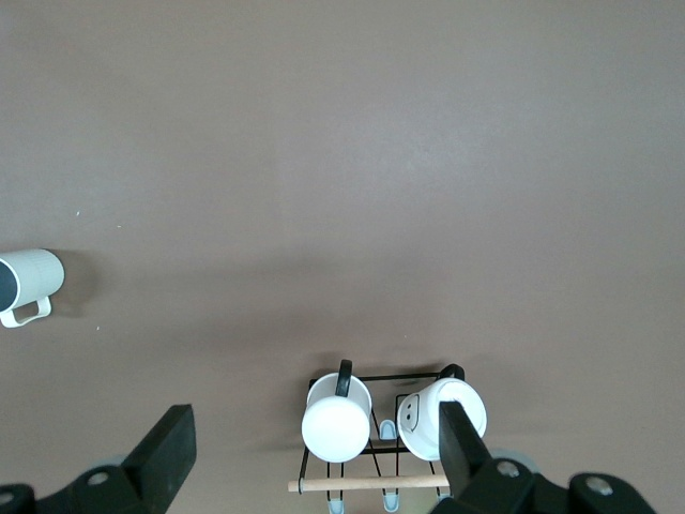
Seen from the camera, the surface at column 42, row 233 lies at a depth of 63.8 centimetres.
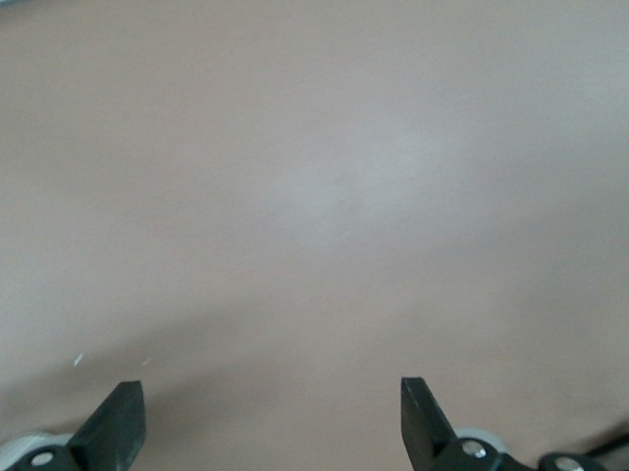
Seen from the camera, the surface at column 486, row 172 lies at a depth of 49.6 centimetres.
